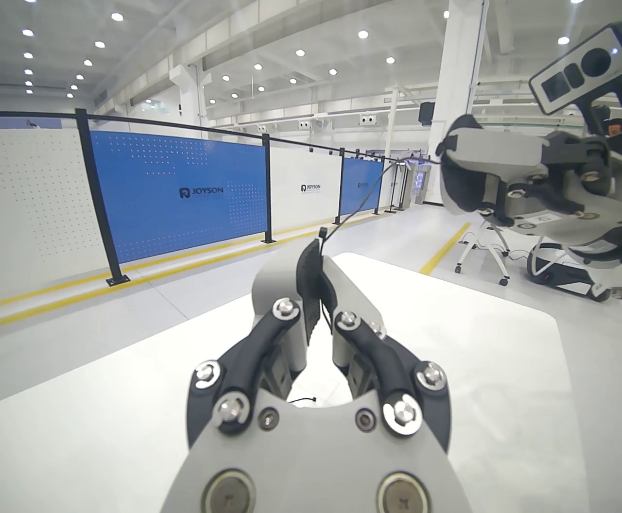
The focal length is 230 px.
Of the surface at (426,73) and the surface at (258,212), the more remote from the camera is the surface at (426,73).
From where the picture was taken, the surface at (465,84) is about 12.6 ft away.
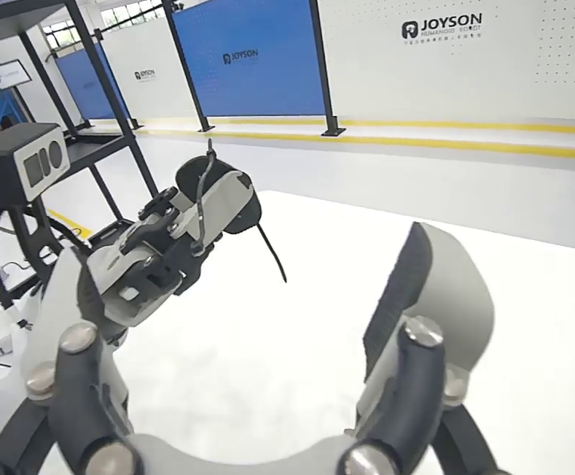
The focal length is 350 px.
Of the surface at (290,404) and the surface at (302,154), the more remote from the camera is the surface at (302,154).
From where the picture was taken, the surface at (378,148) is about 7.7 ft away.
